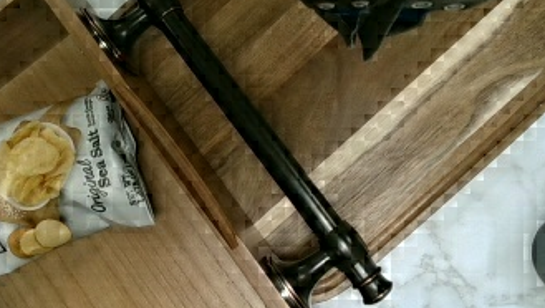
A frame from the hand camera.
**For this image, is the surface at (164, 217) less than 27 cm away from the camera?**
no

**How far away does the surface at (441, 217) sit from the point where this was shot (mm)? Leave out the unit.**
437

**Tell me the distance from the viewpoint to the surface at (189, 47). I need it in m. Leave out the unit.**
0.382

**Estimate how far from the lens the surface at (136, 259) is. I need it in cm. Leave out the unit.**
42.4

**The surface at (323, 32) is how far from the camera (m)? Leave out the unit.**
0.443

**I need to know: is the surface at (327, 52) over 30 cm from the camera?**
yes

